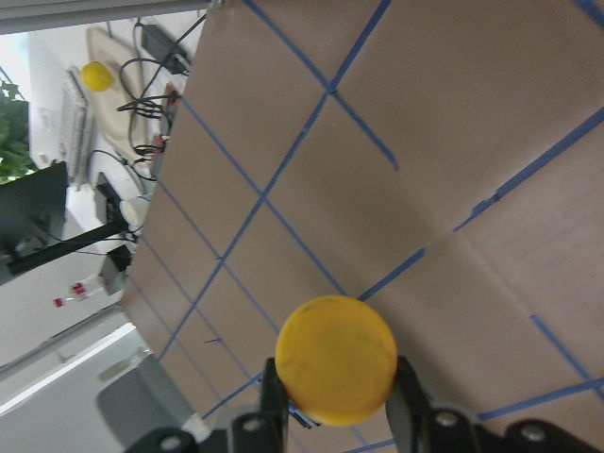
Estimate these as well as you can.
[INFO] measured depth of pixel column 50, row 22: 0.498 m
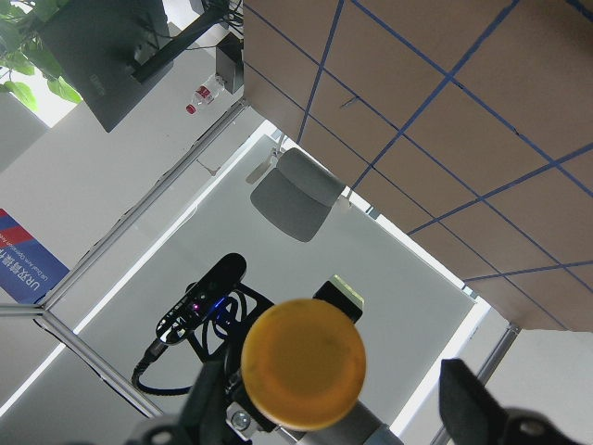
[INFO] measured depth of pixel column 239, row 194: 2.563 m
